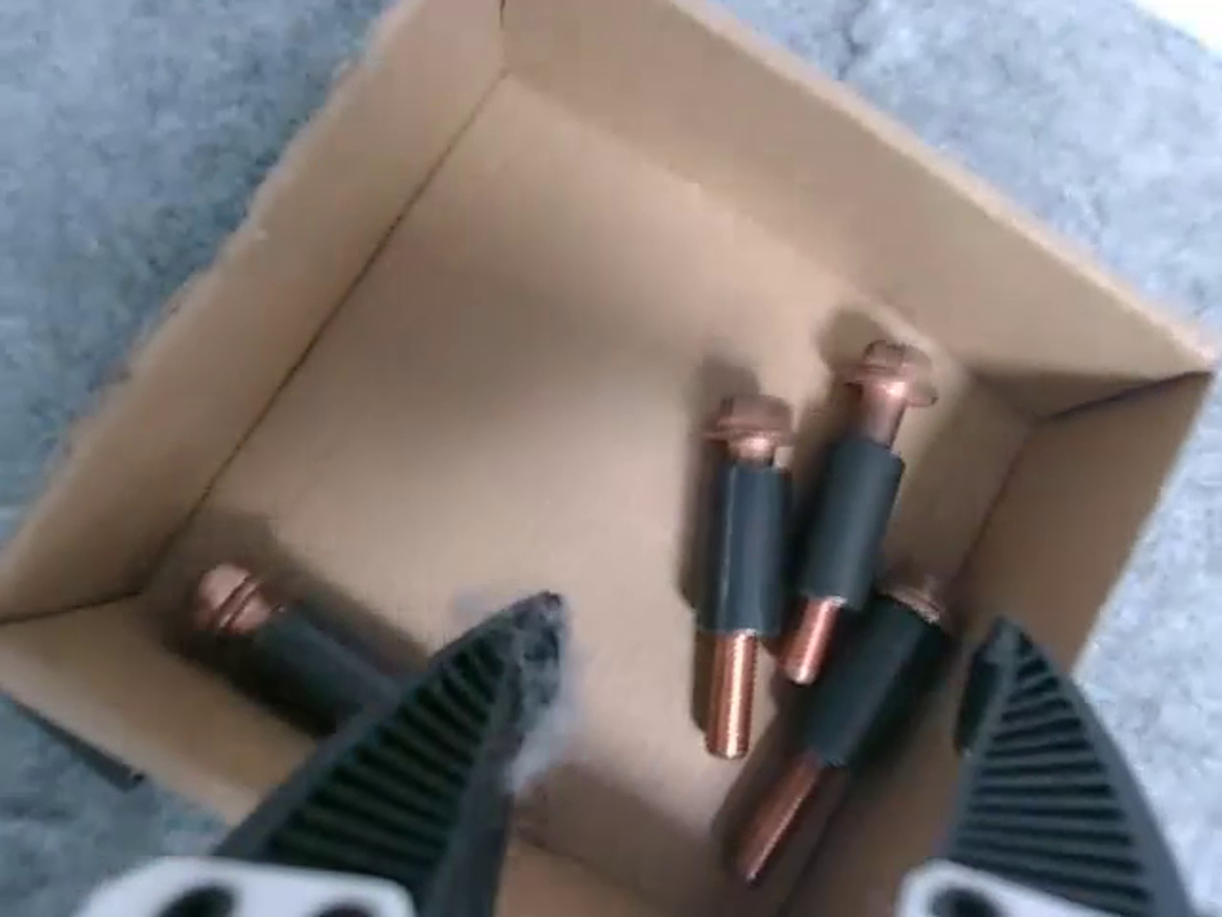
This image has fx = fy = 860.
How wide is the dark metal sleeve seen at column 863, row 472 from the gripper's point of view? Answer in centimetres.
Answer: 1.5 cm
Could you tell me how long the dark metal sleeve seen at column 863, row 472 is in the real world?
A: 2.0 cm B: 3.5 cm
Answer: B
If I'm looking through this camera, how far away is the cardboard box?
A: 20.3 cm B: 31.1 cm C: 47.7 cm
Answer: A
